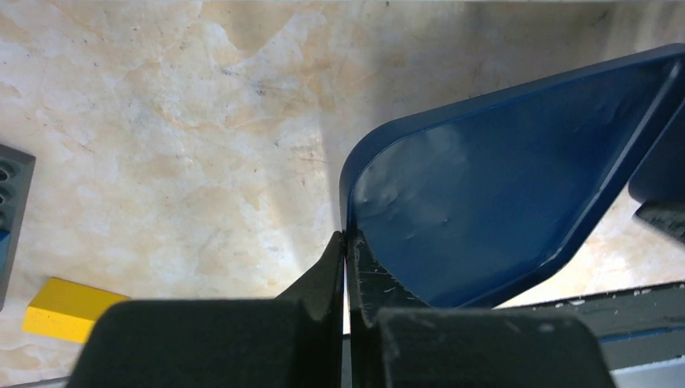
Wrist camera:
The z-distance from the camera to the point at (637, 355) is 36.6 cm.
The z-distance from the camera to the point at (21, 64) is 16.5 cm.
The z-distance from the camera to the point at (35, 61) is 16.5 cm.
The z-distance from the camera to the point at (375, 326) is 4.0 cm.
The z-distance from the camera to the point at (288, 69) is 18.2 cm.
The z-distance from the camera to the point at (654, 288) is 32.2 cm.
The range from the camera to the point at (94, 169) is 19.5 cm.
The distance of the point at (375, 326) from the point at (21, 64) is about 21.6 cm.
